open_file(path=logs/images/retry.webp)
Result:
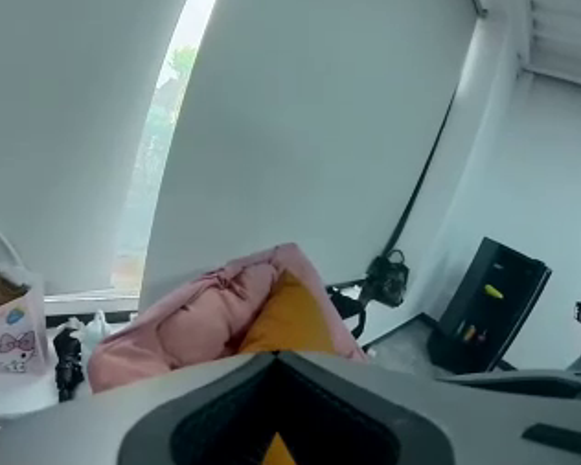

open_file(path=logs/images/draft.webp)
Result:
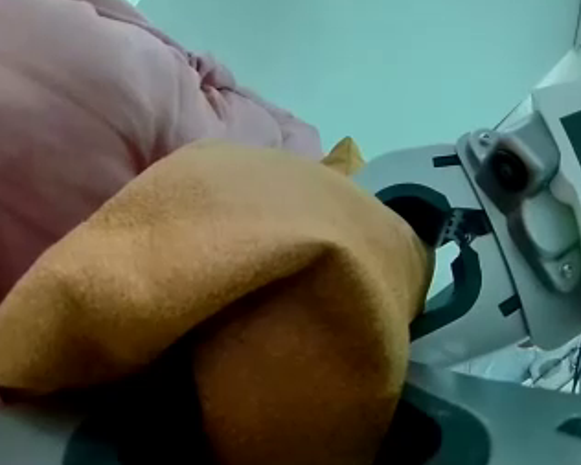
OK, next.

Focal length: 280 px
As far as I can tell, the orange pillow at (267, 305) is 2.7 inches from the camera.
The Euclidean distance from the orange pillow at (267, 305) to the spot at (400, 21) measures 34.1 inches.
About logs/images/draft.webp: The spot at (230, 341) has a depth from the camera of 2.6 inches.
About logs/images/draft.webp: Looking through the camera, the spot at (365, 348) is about 2.5 inches away.
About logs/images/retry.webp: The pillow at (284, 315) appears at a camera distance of 18.6 inches.
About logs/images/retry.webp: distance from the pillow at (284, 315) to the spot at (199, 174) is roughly 18.0 inches
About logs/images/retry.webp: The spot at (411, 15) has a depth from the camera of 41.0 inches.
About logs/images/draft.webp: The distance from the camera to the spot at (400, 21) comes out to 24.4 inches.
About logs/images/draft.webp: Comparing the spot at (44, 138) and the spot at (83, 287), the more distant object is the spot at (44, 138).
